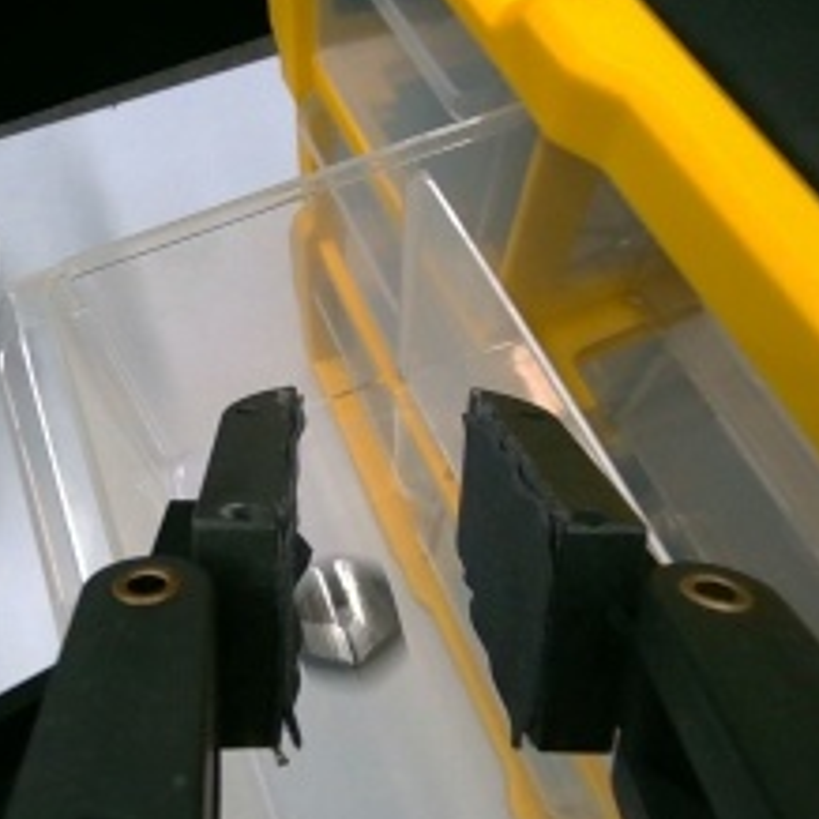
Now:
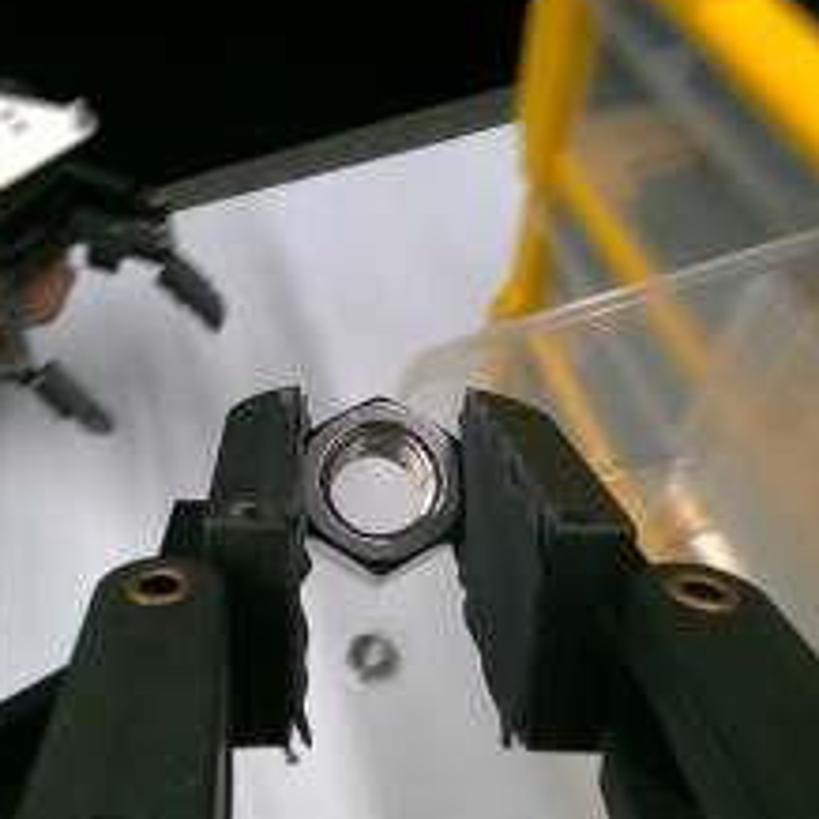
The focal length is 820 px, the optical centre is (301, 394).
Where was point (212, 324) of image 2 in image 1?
out of view
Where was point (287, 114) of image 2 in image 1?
[144, 38]
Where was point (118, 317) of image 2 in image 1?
out of view
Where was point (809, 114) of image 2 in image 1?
out of view
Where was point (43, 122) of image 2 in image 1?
out of view
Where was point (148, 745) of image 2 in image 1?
on the gripper
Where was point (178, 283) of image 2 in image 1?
out of view
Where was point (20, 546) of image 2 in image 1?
out of view
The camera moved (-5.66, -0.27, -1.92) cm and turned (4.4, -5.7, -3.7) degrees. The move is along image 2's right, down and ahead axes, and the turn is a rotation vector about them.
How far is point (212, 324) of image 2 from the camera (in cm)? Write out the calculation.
In image 1: out of view, so can't triangulate
Estimated depth ≈ 39.4 cm
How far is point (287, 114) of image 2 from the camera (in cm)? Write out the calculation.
In image 1: (144, 38)
Lens distortion: small
Corrected for the turn = (144, 38) rotated by (-4.4, 5.7, 3.7) degrees = (251, 108)
Disparity in x = 251 - 287 = -36 px
Pixels from centre = 251 - 301 = -50 px
Depth = (focal length × move right - pixels from centre × move ahead) / disparity = (820 × (-5.66) - (-50) × (-1.92)) / (-36) = (-4641.2 - 96) / (-36) = -4737.2 / (-36) = 131.6 cm
